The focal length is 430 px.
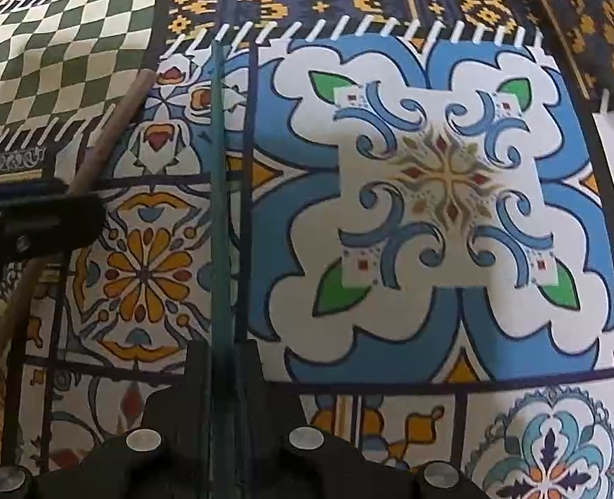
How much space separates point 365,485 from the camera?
0.220 ft

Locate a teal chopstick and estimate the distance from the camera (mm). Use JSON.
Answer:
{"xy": [222, 220], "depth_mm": 136}

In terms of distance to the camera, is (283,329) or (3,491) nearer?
(3,491)

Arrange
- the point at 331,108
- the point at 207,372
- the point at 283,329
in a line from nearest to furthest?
1. the point at 207,372
2. the point at 283,329
3. the point at 331,108

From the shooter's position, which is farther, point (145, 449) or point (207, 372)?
point (207, 372)

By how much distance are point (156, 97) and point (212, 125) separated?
0.029 meters

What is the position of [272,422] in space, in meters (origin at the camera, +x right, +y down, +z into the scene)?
(-0.006, 0.035, 0.083)

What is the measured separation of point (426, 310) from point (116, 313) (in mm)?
97

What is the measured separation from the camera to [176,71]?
15.6 cm

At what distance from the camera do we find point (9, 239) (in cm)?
9.1

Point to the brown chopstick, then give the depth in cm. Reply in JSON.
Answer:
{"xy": [114, 128], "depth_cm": 14.7}

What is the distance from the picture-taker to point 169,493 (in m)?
0.064

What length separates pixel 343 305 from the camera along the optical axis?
12.6 cm

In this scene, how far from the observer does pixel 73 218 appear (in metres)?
0.117

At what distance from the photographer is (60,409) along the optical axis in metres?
0.120

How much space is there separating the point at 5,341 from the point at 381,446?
0.438 ft

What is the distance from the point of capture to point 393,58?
152 mm

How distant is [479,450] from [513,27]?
6.42 inches

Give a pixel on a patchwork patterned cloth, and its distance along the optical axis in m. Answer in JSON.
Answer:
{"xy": [437, 176], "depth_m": 0.136}

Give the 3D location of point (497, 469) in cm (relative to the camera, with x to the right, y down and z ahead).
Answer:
(6.0, 6.3, 10.9)
